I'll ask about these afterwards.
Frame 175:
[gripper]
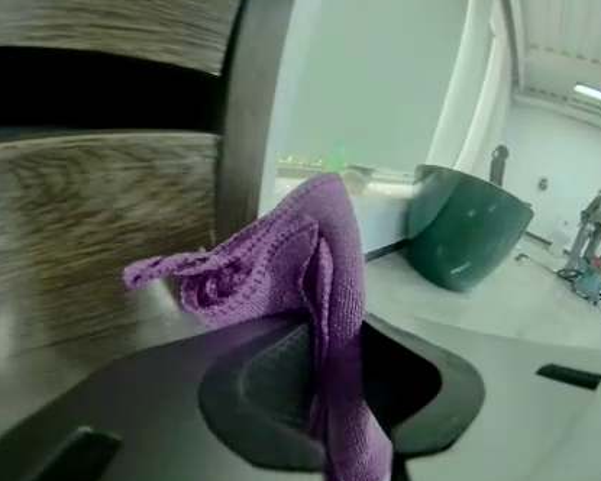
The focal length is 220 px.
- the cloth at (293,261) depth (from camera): 100mm.
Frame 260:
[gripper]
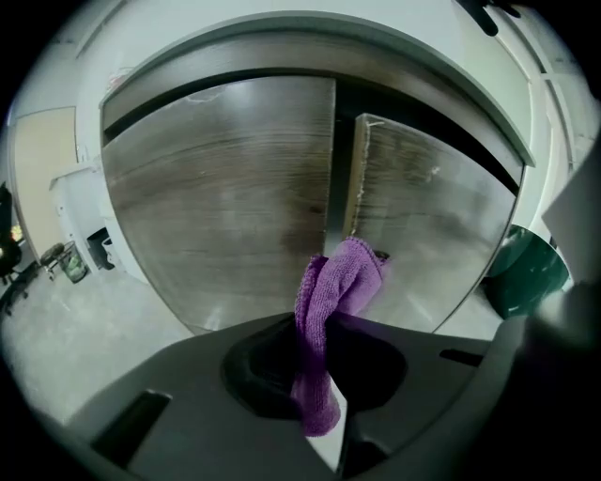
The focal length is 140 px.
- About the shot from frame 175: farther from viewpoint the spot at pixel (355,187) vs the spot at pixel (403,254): The spot at pixel (403,254).
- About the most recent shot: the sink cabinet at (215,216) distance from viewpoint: 152mm.
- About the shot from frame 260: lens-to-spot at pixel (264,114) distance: 103mm.
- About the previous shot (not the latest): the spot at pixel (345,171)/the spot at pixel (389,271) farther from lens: The spot at pixel (389,271).
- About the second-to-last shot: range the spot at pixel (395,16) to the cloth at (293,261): 1364mm.
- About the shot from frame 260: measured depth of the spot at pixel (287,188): 138mm.
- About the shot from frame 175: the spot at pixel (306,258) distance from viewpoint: 99mm.
